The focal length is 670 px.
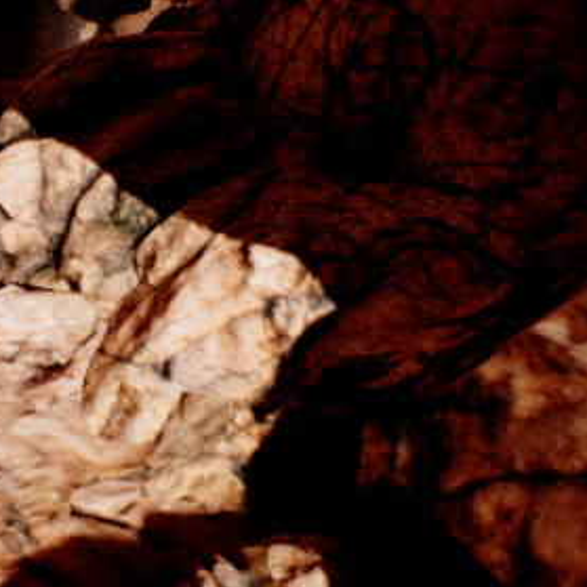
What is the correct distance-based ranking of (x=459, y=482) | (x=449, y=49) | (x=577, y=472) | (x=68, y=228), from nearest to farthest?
1. (x=577, y=472)
2. (x=459, y=482)
3. (x=449, y=49)
4. (x=68, y=228)

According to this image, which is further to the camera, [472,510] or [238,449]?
[238,449]

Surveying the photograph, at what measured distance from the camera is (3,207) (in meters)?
9.26

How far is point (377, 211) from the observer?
8.15 meters

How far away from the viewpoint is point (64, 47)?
24.6 m

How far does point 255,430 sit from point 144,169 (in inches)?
168

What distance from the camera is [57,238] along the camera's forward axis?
969 centimetres

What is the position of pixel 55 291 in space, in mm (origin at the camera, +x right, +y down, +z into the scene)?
(-3518, -27, 9454)

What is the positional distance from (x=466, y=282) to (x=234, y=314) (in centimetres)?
243

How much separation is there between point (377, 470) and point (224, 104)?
6042 millimetres

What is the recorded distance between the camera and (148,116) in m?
9.42

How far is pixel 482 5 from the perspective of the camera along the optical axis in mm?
8998

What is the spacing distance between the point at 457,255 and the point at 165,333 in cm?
327

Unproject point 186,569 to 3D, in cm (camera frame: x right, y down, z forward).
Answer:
(-97, 241, 593)

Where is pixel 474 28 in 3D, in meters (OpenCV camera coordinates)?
(2.14, -3.30, 8.87)

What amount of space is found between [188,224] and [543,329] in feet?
16.3

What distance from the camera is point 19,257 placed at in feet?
31.9

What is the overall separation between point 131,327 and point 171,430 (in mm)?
1696

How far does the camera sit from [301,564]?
537 cm

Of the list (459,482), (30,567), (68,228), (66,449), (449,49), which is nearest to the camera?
(459,482)

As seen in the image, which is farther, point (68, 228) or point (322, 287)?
point (68, 228)

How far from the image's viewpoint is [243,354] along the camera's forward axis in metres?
7.63
